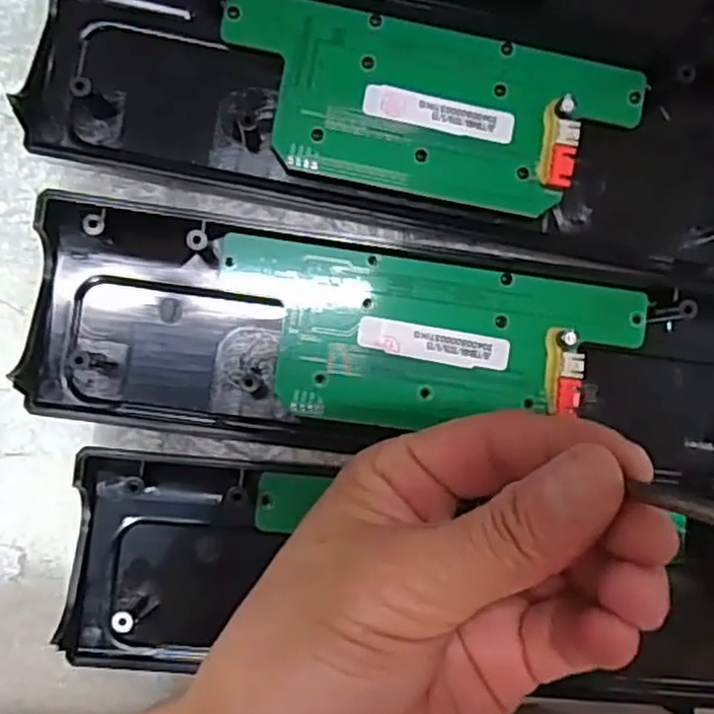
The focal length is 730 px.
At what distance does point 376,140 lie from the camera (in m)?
0.24

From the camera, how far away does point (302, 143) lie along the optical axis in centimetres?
23.4

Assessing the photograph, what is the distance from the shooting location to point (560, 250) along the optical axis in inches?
9.73

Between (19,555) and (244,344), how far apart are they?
10.0 cm

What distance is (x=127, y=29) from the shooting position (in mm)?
235

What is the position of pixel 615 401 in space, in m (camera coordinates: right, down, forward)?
(0.088, 0.015, 0.248)

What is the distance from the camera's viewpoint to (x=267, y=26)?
23.4 cm

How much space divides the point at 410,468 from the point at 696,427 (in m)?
0.12

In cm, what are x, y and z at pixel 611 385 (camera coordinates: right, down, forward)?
(8.6, 1.0, 24.8)

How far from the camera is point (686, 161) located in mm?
251

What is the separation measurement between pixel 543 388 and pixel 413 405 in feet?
0.14

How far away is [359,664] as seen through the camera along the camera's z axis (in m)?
0.15

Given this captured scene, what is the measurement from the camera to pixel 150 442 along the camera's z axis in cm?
24.0

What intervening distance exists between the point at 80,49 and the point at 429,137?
0.12m

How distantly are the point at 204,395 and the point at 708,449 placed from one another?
0.17 meters

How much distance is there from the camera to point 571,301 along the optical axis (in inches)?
9.47

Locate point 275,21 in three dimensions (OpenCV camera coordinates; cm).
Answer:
(-2.6, -10.8, 23.4)

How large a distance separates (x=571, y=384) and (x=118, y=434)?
0.485 ft
